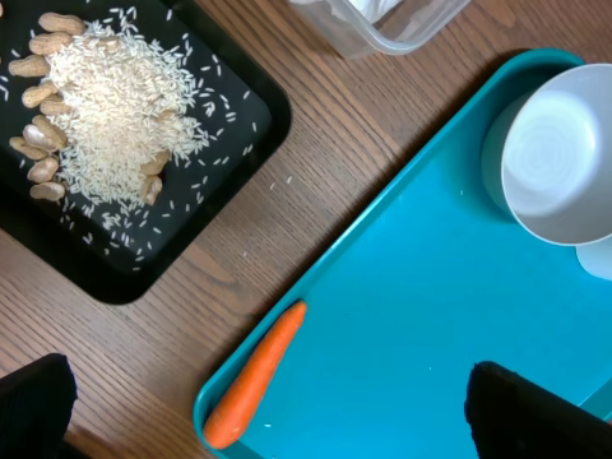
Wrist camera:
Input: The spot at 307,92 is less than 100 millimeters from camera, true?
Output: no
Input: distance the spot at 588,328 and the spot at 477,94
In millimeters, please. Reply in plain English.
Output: About 235 millimeters, straight-line.
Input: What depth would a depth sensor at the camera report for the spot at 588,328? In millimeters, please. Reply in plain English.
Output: Its depth is about 381 millimeters.
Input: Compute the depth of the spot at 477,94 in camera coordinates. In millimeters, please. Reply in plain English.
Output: About 301 millimeters from the camera.
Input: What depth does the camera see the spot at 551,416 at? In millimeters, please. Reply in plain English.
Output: 72 millimeters.
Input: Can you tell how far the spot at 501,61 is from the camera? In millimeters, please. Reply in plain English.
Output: I'd estimate 318 millimeters.
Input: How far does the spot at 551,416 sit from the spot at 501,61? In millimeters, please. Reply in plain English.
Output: Roughly 309 millimeters in a straight line.
